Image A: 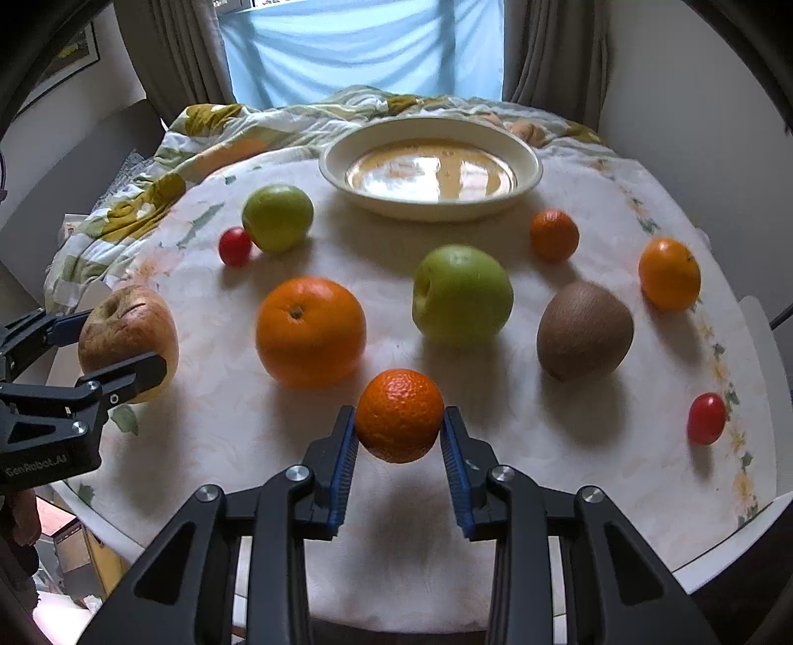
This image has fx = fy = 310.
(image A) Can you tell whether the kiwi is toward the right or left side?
right
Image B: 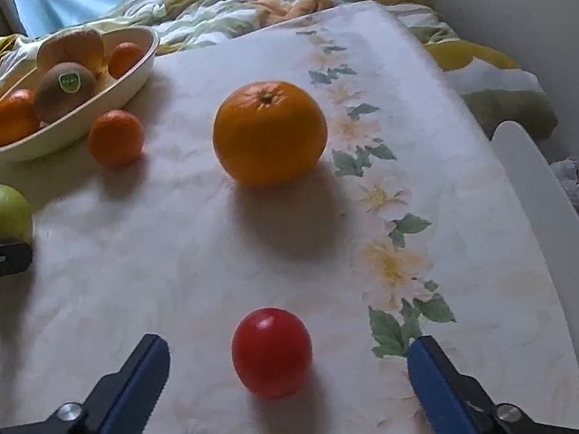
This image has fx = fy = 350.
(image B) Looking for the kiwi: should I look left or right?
left
